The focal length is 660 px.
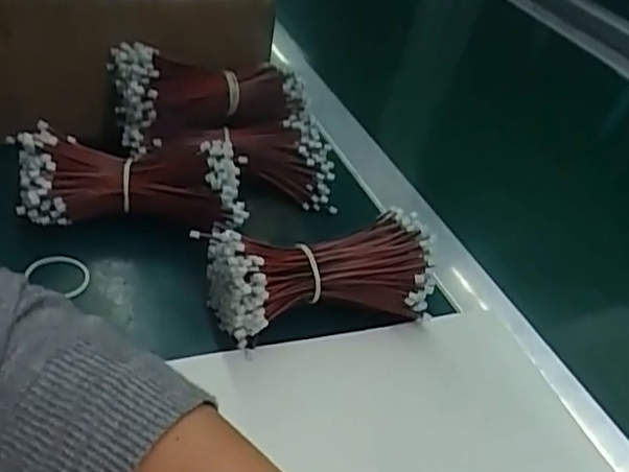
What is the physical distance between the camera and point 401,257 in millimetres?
368

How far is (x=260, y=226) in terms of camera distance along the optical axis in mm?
447

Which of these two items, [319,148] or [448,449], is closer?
[448,449]

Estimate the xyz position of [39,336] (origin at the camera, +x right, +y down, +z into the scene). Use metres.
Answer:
(-0.100, 0.037, 0.242)

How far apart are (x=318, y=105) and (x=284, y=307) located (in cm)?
18.2

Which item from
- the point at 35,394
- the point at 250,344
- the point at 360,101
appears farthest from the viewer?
the point at 360,101

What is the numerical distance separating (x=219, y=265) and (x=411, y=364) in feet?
0.406

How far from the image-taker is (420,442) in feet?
1.248

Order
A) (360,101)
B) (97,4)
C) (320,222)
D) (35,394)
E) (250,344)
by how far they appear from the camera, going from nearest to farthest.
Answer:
(35,394), (250,344), (97,4), (320,222), (360,101)

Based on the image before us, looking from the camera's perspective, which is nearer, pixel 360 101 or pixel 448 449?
pixel 448 449

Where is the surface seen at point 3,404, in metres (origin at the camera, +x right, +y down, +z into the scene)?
(-0.107, 0.058, 0.228)

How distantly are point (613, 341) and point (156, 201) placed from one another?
293mm

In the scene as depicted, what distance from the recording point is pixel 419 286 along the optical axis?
0.363 metres

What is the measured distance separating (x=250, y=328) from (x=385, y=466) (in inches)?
4.65

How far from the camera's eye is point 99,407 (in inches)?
8.97

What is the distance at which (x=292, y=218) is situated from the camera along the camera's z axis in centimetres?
45.6

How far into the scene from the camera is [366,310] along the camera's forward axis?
37.3 centimetres

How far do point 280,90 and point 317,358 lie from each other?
0.192 m

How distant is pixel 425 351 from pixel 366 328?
0.122ft

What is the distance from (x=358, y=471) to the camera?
0.377 m

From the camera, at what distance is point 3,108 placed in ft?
1.439

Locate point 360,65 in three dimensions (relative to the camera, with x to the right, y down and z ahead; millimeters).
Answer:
(60, -219, 853)
